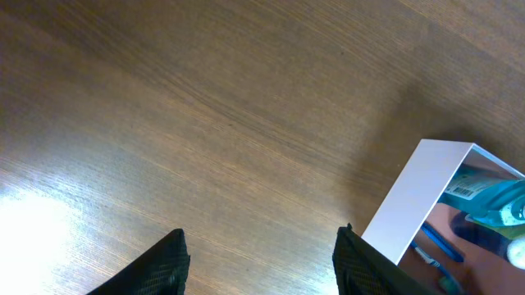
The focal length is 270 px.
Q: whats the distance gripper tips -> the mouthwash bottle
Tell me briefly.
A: 33.4 cm, roughly.
